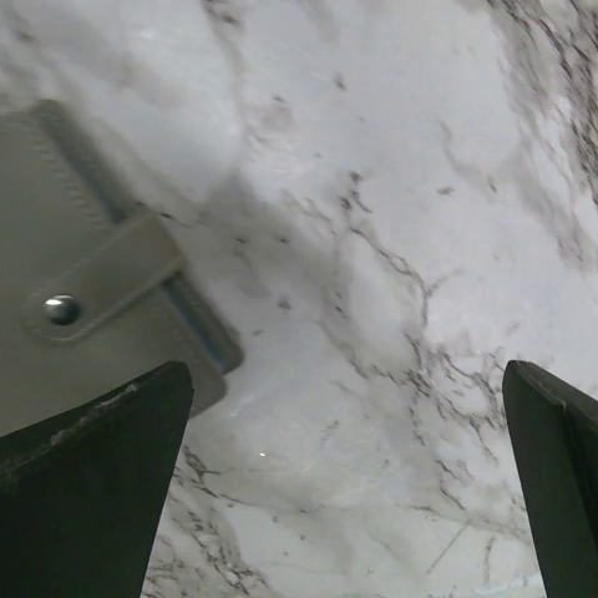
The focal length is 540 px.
### Someone directly behind the camera, looking where it looks, wants to face the card holder @ [11, 264]. Should they turn right or left?
Left

### Which way should the camera pan to push the card holder @ [11, 264] further from the centre of the view, left or right?
Right

